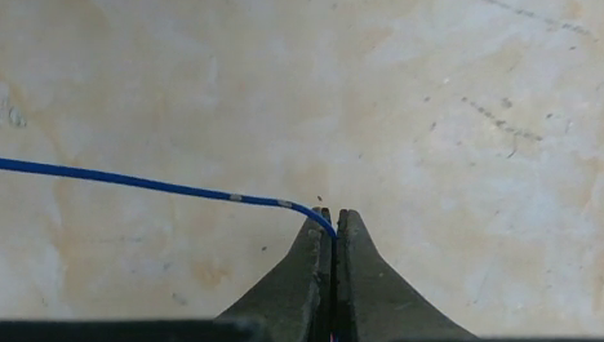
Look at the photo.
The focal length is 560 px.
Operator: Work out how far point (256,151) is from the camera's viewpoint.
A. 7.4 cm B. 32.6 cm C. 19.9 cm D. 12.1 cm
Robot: C.
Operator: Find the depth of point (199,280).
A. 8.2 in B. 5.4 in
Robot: A.
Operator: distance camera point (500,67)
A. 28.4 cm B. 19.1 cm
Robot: B.
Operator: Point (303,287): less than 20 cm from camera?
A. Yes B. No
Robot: A.
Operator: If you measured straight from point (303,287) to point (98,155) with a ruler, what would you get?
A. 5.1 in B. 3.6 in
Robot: A.
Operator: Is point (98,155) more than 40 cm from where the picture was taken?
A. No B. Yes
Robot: A.
